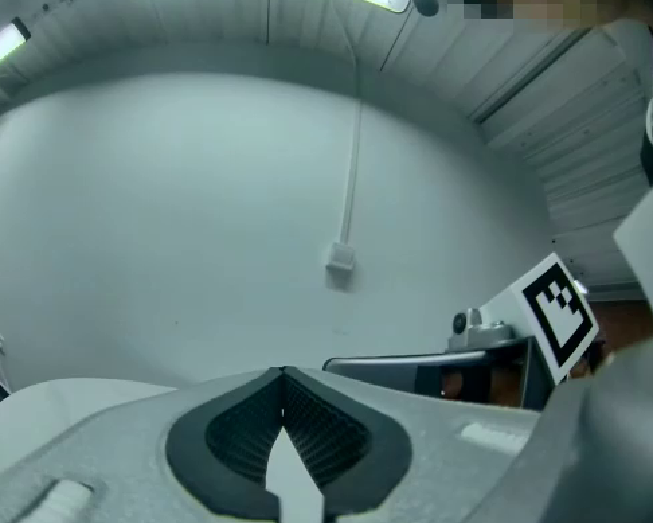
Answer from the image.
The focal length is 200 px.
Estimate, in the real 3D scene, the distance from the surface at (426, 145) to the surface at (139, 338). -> around 157.7 cm
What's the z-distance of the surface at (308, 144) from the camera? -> around 78.7 cm
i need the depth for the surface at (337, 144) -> around 82.4 cm
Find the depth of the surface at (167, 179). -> around 61.5 cm
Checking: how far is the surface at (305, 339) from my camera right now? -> around 70.3 cm
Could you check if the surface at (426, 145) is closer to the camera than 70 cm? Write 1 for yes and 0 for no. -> 0
